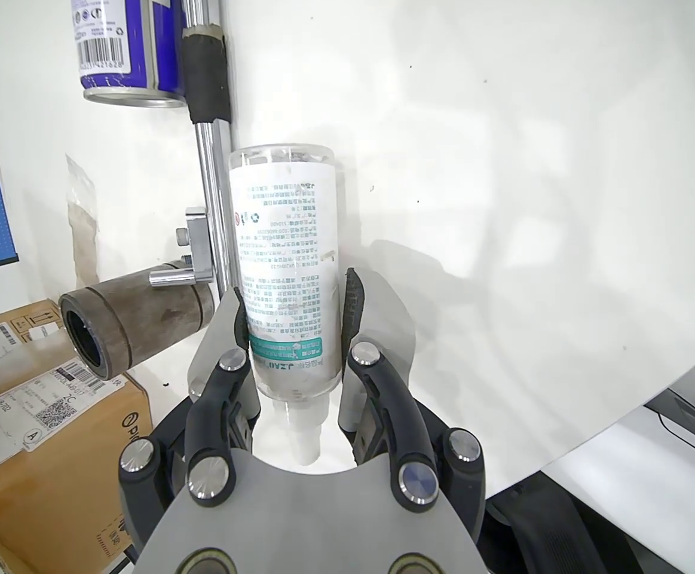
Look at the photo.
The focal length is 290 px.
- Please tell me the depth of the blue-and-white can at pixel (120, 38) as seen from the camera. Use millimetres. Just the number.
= 94
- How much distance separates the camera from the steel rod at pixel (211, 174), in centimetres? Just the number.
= 12.6
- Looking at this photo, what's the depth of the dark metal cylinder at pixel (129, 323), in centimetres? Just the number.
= 13.7
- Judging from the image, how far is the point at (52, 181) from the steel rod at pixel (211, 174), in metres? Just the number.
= 0.247
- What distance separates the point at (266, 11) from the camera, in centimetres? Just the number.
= 10.1
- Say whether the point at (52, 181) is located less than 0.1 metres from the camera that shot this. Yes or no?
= no
